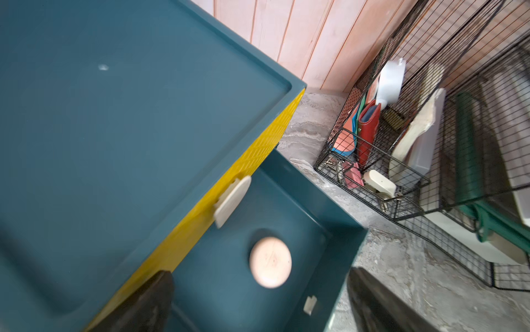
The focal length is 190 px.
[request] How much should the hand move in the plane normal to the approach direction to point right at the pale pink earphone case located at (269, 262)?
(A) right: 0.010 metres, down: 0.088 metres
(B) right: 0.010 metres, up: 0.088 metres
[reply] A
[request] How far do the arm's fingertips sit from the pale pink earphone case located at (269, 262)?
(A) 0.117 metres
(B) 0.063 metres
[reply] A
